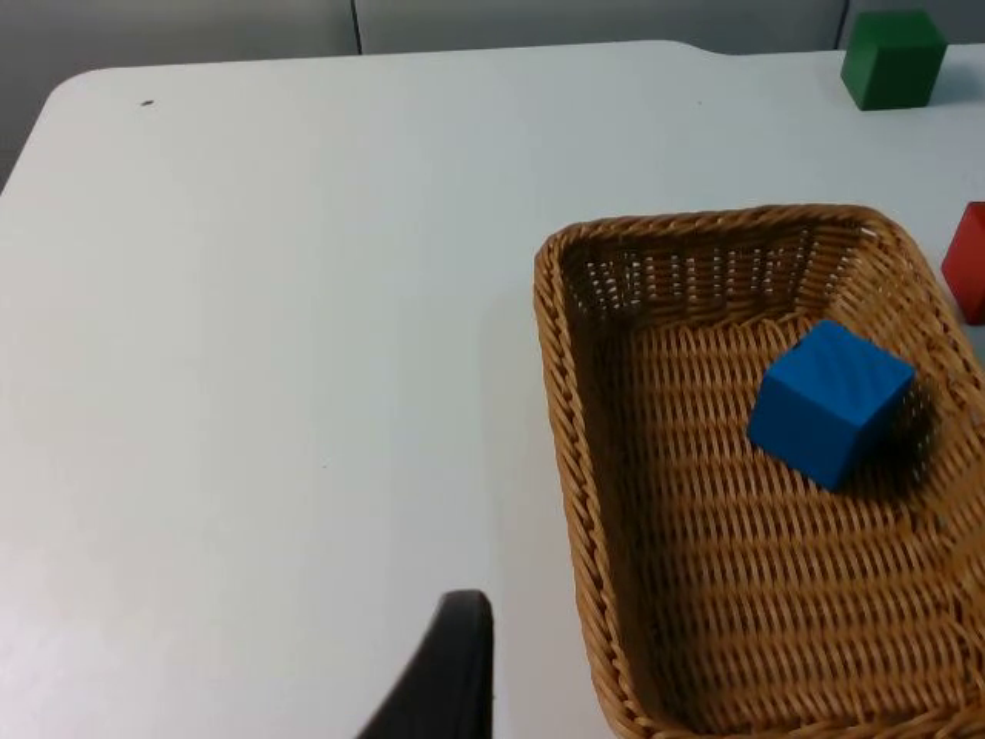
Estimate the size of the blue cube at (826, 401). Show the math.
Real size ≈ 7.1 cm
Edge pixels: (789, 466), (863, 339)
Size in the image = sqrt((863 - 789)^2 + (466 - 339)^2) = 147 px
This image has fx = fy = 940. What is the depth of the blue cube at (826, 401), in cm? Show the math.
Depth = focal length * real size / size in the image = 940 * 7.1 / 147 = 45.4 cm
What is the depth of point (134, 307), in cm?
58.6
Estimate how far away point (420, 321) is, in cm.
56.7
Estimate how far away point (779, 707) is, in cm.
39.3
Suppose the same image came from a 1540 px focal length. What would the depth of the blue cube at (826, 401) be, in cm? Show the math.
Depth = focal length * real size / size in the image = 1540 * 7.1 / 147 = 74.4 cm
